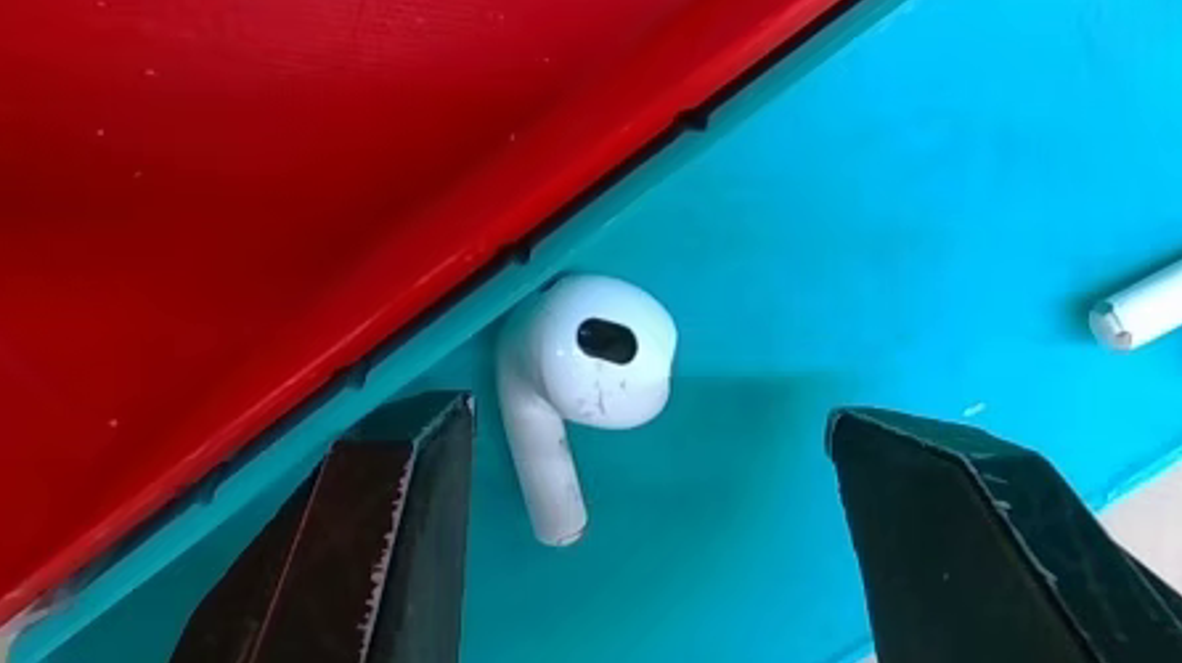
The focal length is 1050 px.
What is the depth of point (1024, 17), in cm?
10.0
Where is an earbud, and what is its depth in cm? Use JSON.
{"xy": [576, 380], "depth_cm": 10.0}
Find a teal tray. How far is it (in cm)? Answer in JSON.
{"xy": [1024, 192], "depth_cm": 10.6}
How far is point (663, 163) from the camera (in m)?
0.086
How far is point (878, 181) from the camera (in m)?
0.104
